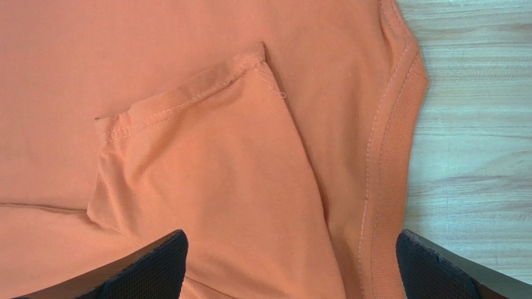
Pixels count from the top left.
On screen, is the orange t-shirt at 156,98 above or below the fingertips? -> In the frame, the orange t-shirt at 156,98 is above the fingertips.
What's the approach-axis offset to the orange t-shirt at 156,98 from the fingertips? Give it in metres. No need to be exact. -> The forward distance from the fingertips along the approach axis to the orange t-shirt at 156,98 is 0.14 metres.
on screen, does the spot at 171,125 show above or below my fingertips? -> In the picture, the spot at 171,125 is above the fingertips.
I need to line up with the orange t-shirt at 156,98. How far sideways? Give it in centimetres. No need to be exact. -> Lining my fingers up with the orange t-shirt at 156,98 takes a sideways move of 10 centimetres to the left.
